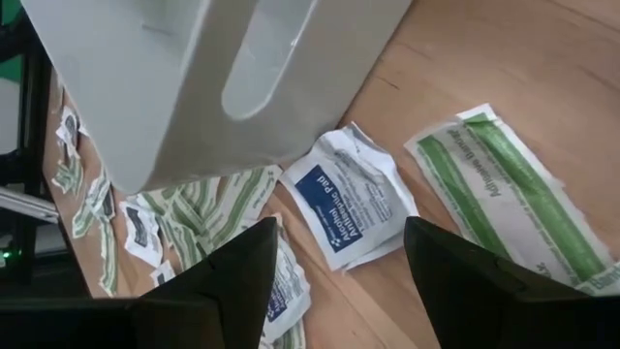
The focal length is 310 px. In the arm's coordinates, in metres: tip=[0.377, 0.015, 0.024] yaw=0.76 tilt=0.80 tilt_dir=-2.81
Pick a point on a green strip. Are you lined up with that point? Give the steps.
Green strip: at (504, 195)
Going straight down, the gripper lands at: (387, 217)
Error right in the image ≈ 0.041 m
Error up in the image ≈ 0.012 m
Image right, in the arm's axes = (cos(yaw), sin(yaw)) = (cos(0.76), sin(0.76)) = (0.725, 0.689)
Image up, in the arm's axes = (-sin(yaw), cos(yaw)) = (-0.689, 0.725)
Move = error right × image right + error up × image up = 0.041 × (0.725, 0.689) + 0.012 × (-0.689, 0.725) = (0.021, 0.037) m
Goal = tip + move = (0.377, 0.015) + (0.021, 0.037) = (0.398, 0.052) m
Distance to move = √(0.021² + 0.037²) = 0.043 m
Lined up (within 0.02 m)? 0.043 ≥ 0.02, so no
